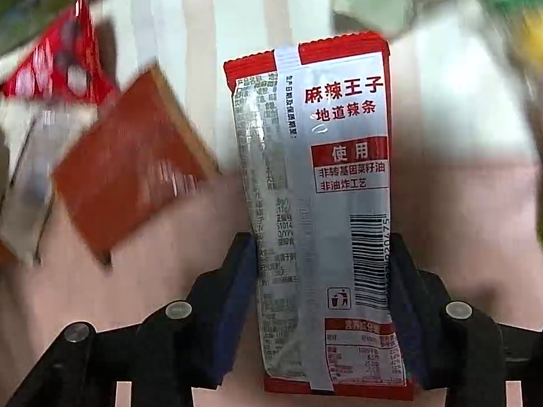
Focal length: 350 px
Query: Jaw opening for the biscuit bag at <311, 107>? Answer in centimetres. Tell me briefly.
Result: Around 4.3 cm, I'd say.
